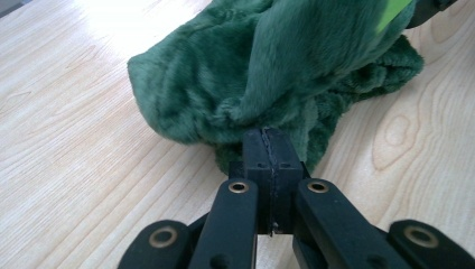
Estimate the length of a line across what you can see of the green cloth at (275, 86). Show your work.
Actual span ≈ 16.8 cm
Edge pixels: (132, 86), (401, 86)
Span in the image = 401 − 132 = 269 px
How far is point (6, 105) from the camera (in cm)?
22.0
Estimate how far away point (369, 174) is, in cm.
13.8
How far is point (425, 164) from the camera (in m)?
0.137
